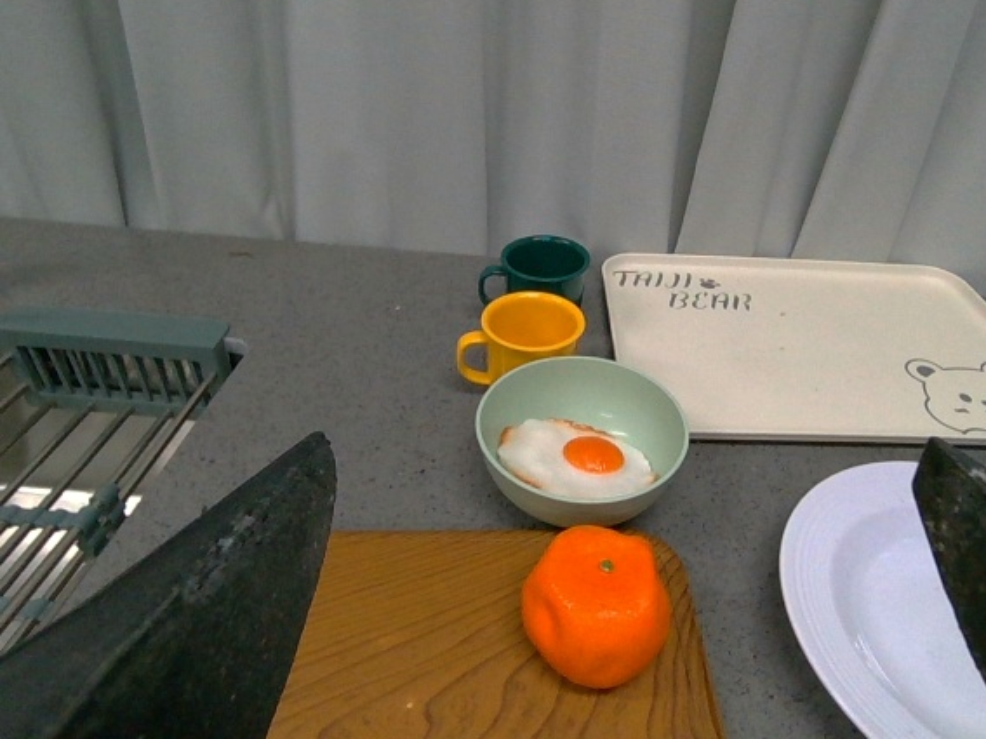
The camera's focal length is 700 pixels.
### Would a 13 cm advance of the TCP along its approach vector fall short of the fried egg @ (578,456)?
Yes.

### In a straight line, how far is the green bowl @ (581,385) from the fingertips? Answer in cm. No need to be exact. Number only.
39

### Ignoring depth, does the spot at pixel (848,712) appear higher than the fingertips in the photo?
No.

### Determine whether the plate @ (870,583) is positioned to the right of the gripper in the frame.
Yes.

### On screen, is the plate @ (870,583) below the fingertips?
Yes.

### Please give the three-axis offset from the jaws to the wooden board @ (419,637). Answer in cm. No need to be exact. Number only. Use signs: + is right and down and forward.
(-8, +25, +15)

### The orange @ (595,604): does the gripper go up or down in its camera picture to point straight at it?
down

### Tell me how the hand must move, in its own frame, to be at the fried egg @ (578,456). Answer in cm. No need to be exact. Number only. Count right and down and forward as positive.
(+1, +23, +27)

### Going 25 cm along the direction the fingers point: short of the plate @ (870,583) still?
No.

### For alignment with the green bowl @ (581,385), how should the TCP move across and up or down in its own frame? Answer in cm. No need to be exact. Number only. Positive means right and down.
(+1, +21)

